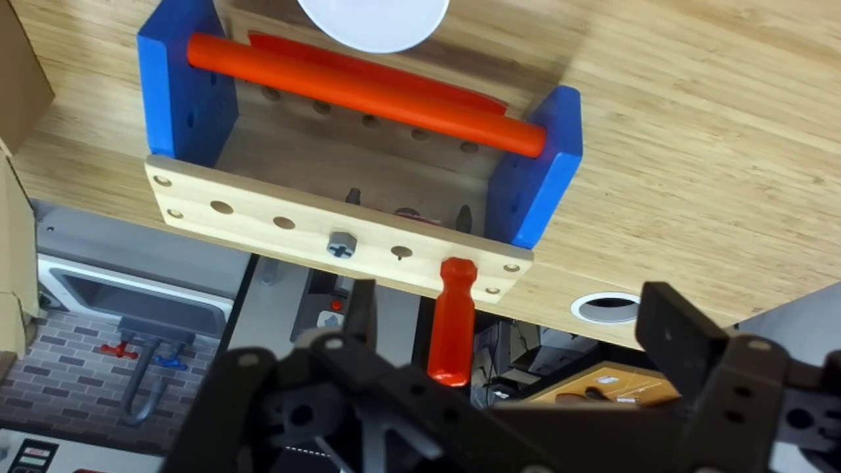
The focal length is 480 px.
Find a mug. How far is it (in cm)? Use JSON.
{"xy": [378, 20], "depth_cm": 23.0}
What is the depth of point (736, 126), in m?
0.35
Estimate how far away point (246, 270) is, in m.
0.80
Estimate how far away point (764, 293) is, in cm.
51.7
